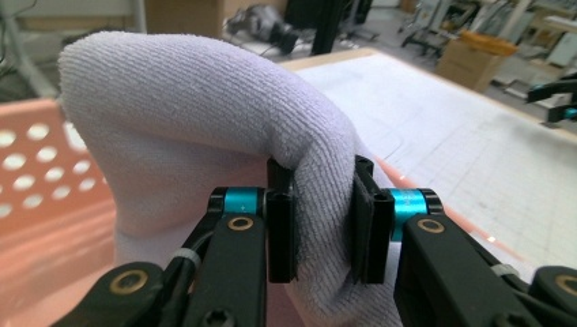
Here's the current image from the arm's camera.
<question>is the camera less than 96 millimeters away from the spot at pixel (11,207)
Yes or no?</question>
<answer>no</answer>
<question>Of the two, the spot at pixel (493,183) and the spot at pixel (6,190), which one is farther back?</question>
<answer>the spot at pixel (493,183)</answer>
<question>Give the depth of the spot at pixel (71,259) relative to the camera. Measure in mm.</question>
<answer>186 millimeters</answer>
<question>Estimate the camera's range to the spot at pixel (515,26). Measure in mm.</question>
<answer>3130 millimeters</answer>
<question>distance camera the spot at pixel (527,154)
Measure in mm.</question>
<answer>448 millimeters</answer>
<question>Estimate how far from the lens the spot at pixel (350,66) is. Measure in mm.</question>
<answer>608 millimeters</answer>
<question>What's the distance between the spot at pixel (493,183) and the spot at pixel (71,259), in mm?</question>
<answer>432 millimeters</answer>
